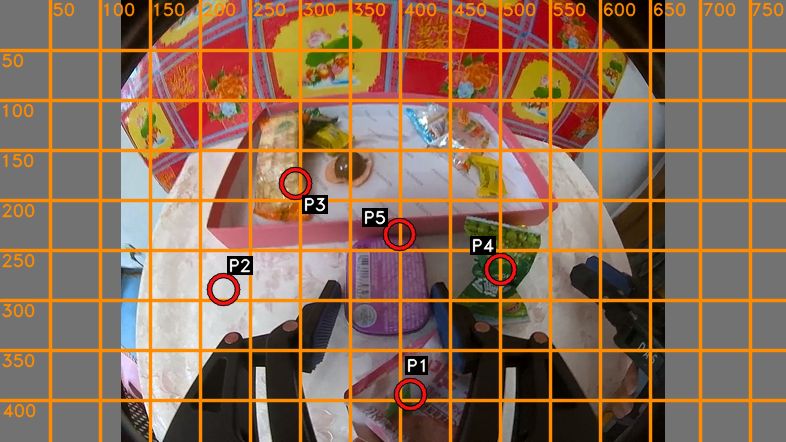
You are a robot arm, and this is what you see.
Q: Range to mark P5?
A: approx. 13.9 cm
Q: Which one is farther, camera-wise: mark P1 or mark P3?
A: mark P3
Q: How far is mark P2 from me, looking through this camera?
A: approx. 11.6 cm
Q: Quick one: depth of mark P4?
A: approx. 10.3 cm
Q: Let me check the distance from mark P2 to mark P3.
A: approx. 9.8 cm
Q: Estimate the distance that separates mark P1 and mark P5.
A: approx. 9.8 cm
